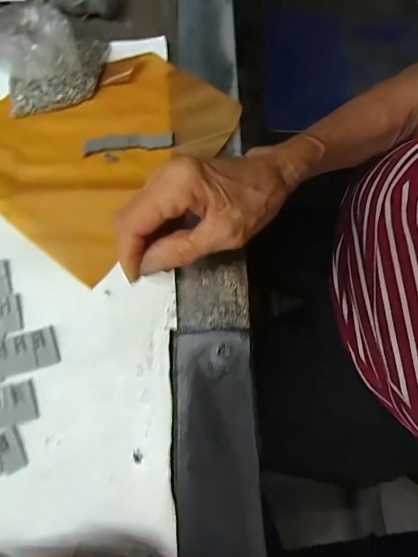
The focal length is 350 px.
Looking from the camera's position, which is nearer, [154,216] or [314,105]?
[154,216]

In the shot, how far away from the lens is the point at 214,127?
28.1cm

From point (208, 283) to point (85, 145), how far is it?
0.157 metres

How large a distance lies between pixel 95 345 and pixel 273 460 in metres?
0.258

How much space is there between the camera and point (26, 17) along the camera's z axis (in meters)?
0.283

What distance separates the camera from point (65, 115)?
301 mm

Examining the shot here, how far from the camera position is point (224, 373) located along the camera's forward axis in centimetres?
26.0

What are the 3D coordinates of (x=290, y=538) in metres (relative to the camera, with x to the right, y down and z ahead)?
(0.186, 0.570, 0.834)

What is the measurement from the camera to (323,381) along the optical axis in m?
0.412

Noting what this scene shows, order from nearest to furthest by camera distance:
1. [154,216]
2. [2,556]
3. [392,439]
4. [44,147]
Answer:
[154,216], [2,556], [44,147], [392,439]

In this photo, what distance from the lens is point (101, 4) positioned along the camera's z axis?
11.76 inches

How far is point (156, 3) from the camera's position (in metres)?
0.317

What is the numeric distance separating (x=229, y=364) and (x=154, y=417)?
0.207 ft

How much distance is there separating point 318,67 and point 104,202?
0.952 metres

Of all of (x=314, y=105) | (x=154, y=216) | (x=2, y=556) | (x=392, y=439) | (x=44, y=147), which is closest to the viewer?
(x=154, y=216)

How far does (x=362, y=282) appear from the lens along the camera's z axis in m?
0.303

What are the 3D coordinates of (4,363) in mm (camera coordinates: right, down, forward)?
(-147, 60, 271)

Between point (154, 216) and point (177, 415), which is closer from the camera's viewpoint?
point (154, 216)

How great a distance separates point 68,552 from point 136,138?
0.990 feet

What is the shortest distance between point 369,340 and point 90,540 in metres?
0.253

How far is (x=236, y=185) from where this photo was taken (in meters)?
0.188

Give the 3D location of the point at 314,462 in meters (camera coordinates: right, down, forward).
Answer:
(0.117, 0.199, 0.400)

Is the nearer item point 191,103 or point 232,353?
point 232,353
